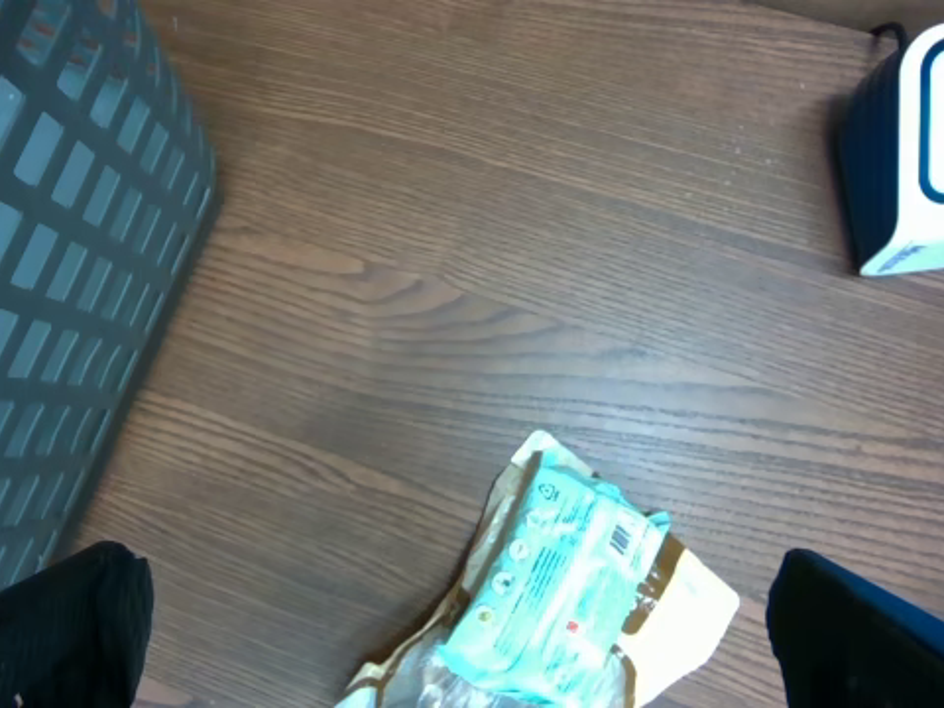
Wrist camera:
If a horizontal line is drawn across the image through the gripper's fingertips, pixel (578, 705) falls below it.
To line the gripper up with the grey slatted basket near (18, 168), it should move 15 centimetres left and 3 centimetres up.
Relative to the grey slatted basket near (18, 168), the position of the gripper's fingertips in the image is lower.
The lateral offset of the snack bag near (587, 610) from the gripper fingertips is 7 centimetres right.
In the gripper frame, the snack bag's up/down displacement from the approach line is 19 centimetres down.
